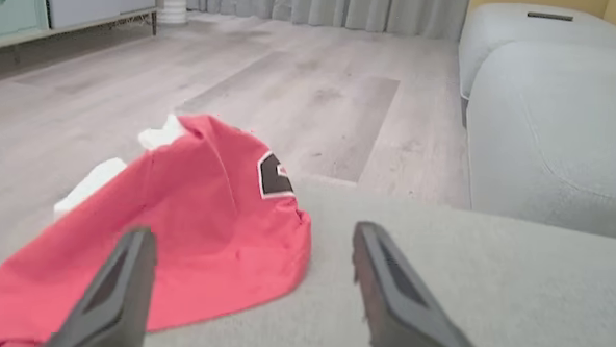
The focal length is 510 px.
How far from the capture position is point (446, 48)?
334.7 cm

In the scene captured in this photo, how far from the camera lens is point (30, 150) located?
1.393 m

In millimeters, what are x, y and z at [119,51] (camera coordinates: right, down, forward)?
(-984, -637, 2589)

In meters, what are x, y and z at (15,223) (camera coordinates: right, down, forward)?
(-0.643, 0.109, 1.048)

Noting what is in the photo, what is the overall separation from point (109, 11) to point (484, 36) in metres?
1.785

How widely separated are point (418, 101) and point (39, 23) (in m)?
1.650

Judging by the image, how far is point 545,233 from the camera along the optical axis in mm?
467

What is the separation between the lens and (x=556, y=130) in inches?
33.14

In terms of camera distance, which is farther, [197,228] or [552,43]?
[552,43]

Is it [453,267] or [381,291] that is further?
[453,267]

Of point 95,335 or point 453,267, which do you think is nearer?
point 95,335

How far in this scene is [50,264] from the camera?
0.359 meters

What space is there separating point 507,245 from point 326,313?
0.617 ft

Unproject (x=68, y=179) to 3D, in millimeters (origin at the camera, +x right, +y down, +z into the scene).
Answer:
(-617, 15, 1251)

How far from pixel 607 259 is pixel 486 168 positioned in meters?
0.581

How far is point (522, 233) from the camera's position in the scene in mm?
463

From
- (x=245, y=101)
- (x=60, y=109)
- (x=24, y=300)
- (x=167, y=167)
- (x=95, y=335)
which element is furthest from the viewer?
(x=245, y=101)

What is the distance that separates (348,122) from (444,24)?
2197mm

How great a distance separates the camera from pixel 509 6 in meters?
2.317

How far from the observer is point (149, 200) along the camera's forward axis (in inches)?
15.43

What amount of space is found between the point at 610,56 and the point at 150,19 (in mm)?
2557

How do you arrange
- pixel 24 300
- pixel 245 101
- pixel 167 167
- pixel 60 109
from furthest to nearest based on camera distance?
pixel 245 101 → pixel 60 109 → pixel 167 167 → pixel 24 300

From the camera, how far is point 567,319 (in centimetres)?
34.7
